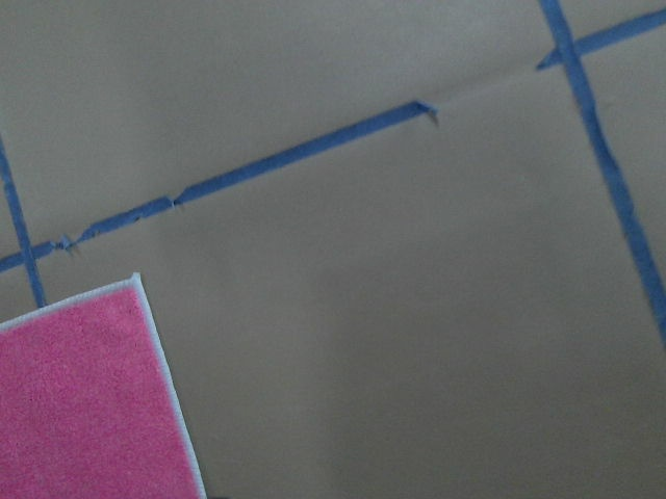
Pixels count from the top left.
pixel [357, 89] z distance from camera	12.2 inches
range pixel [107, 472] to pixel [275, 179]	9.6 inches
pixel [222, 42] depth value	13.0 inches
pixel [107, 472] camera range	13.7 inches
